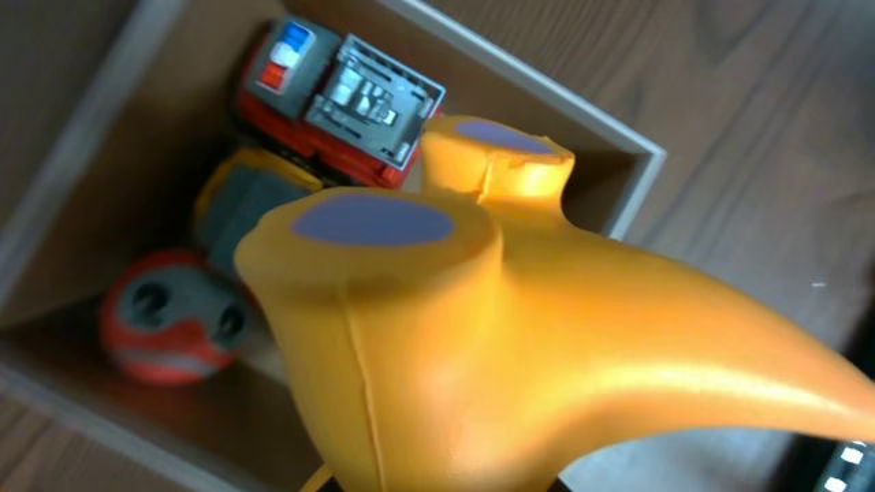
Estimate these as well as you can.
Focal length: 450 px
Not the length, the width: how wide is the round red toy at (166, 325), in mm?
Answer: 53
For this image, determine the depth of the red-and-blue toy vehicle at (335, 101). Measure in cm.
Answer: 17.6
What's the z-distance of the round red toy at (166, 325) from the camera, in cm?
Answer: 17.3
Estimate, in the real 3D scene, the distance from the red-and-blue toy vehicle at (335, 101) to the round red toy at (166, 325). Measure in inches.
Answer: 4.4
